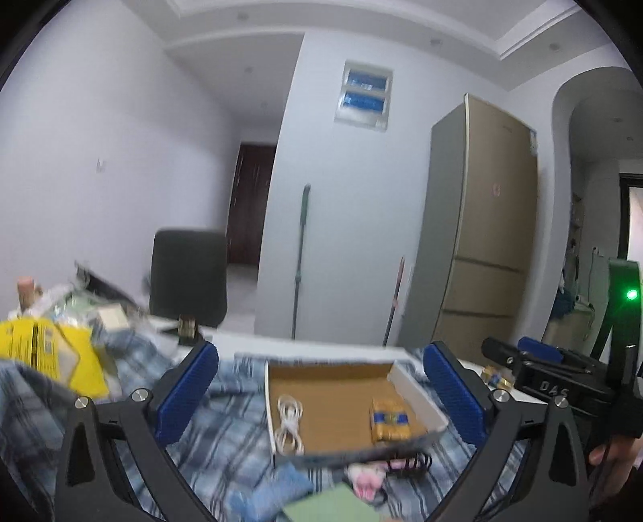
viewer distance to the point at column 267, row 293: 5.0 feet
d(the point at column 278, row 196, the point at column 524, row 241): 4.7 feet
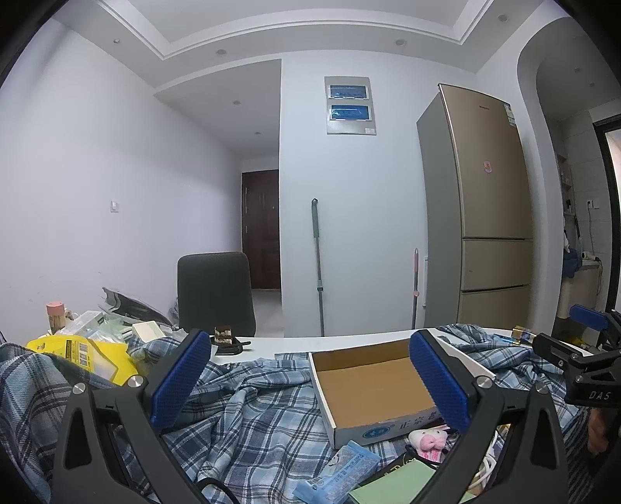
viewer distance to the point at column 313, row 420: 0.8 feet
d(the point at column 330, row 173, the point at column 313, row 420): 4.6 feet
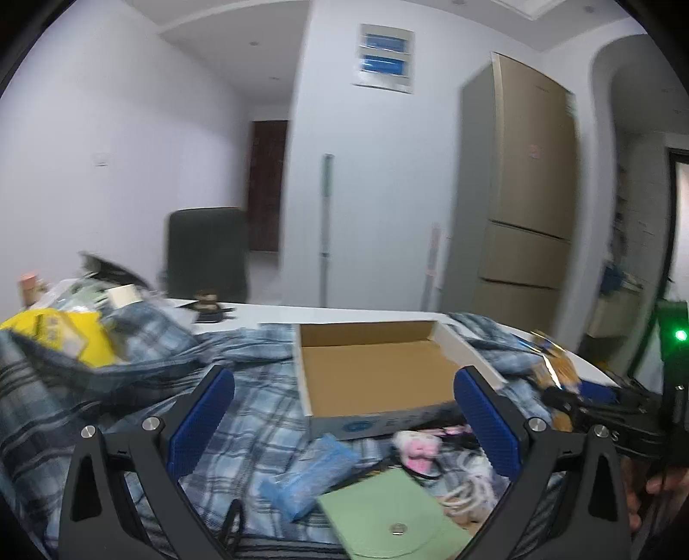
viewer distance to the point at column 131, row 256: 5.0 feet
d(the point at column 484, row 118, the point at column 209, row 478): 4.7 feet
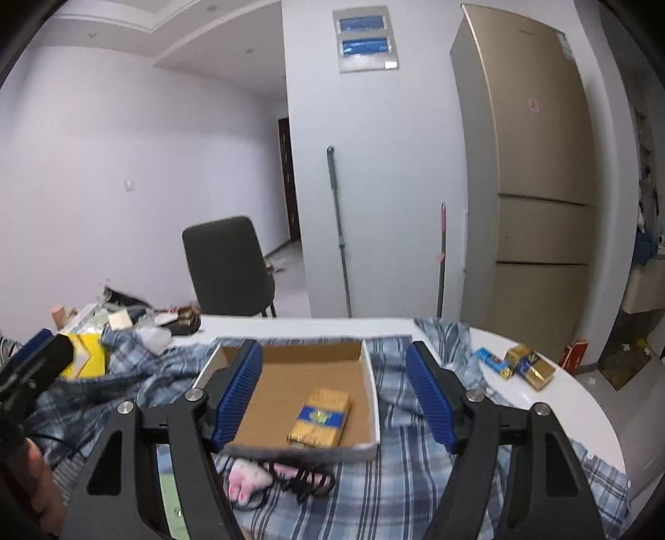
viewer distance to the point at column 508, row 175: 2.2 feet
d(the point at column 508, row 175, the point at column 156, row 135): 7.9 feet
